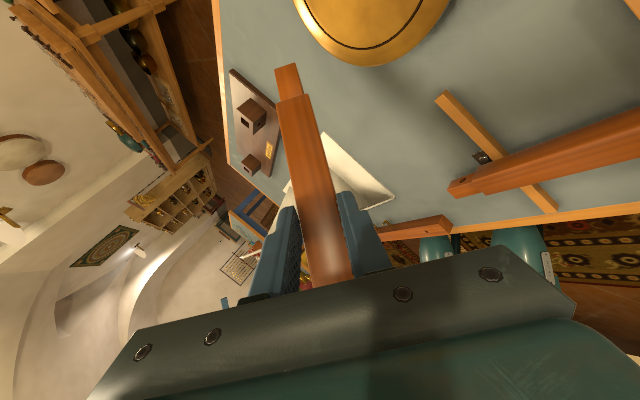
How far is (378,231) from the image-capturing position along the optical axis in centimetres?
57.7

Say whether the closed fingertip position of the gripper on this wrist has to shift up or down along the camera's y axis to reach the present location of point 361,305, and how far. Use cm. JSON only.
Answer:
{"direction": "down", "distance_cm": 1.8}

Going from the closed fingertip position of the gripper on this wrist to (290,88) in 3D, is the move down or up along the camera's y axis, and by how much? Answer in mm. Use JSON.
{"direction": "up", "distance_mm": 101}

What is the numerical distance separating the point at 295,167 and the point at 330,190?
3.1 centimetres

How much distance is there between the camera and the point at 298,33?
31.3 cm

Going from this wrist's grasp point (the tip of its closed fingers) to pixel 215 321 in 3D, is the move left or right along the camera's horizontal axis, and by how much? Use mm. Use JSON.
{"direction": "left", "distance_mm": 29}

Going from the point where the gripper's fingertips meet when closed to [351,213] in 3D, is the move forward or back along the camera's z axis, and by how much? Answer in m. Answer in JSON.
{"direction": "back", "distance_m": 0.035}

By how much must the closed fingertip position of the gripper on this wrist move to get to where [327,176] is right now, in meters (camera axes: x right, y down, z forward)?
(0.006, -0.024, 0.003)

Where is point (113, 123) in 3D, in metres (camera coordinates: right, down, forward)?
(-1.778, -0.659, 1.958)

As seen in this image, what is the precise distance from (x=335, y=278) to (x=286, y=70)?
17.4 centimetres

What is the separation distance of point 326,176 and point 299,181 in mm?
19

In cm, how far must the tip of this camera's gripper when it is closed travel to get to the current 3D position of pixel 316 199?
0.8

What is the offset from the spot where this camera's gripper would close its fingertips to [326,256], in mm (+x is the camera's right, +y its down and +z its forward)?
(5, 27, -13)

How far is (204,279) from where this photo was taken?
7502mm

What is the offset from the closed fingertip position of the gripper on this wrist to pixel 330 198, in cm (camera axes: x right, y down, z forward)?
(0.8, -0.9, -0.2)

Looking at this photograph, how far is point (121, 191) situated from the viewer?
3.162m

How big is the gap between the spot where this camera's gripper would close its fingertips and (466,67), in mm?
219

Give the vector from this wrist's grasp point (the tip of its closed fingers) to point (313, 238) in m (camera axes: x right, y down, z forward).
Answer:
(-0.003, 0.017, -0.008)

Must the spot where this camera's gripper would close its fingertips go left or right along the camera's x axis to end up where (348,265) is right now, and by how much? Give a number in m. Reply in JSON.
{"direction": "right", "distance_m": 0.018}

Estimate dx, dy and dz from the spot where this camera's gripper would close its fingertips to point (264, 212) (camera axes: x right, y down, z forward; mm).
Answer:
(-1177, 257, 4672)
